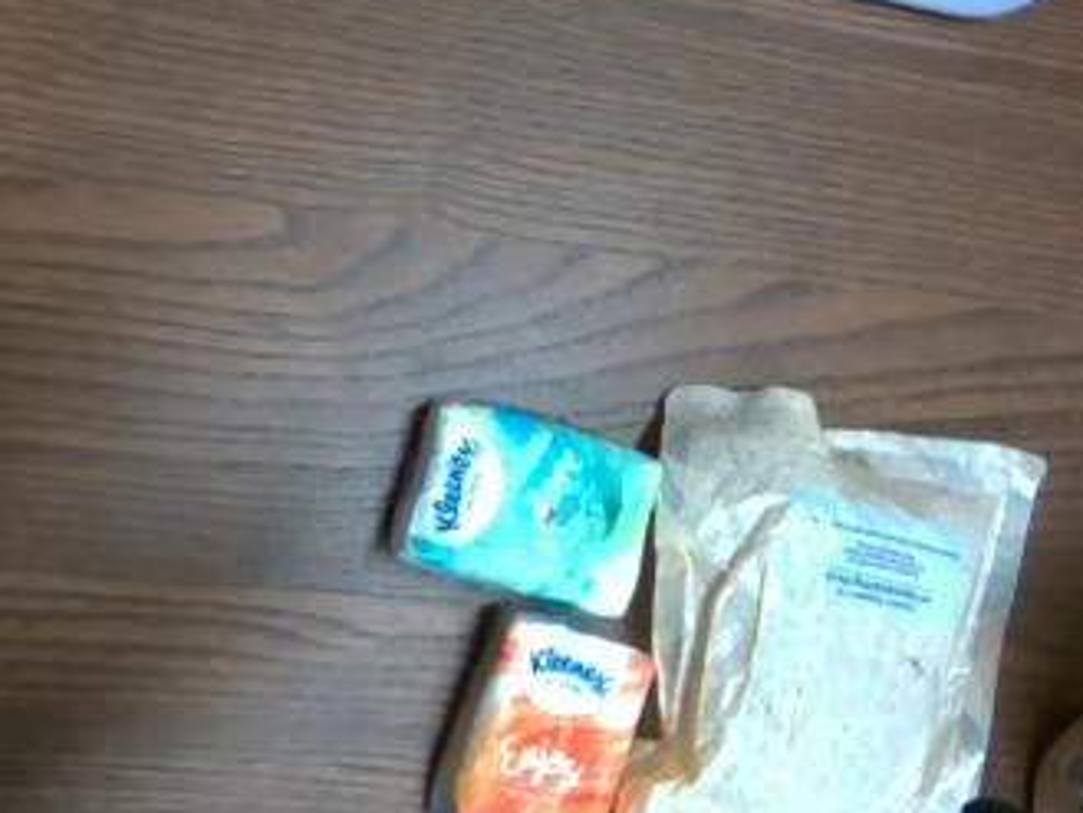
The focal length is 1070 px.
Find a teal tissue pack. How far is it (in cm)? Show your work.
Pixel: (528, 501)
Edge pixels: (412, 473), (645, 535)
Size in the image = √((645 − 412)² + (535 − 473)²) = 241 px
Actual size ≈ 7.6 cm
Depth = focal length × actual size / size in the image = 1070 × 7.6 / 241 = 33.7 cm
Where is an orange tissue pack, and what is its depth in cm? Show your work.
Pixel: (541, 738)
Edge pixels: (461, 715), (621, 775)
Size in the image = √((621 − 461)² + (775 − 715)²) = 171 px
Actual size ≈ 5.5 cm
Depth = focal length × actual size / size in the image = 1070 × 5.5 / 171 = 34.4 cm
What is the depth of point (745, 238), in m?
0.37
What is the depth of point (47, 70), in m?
0.33
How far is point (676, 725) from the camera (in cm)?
33.6
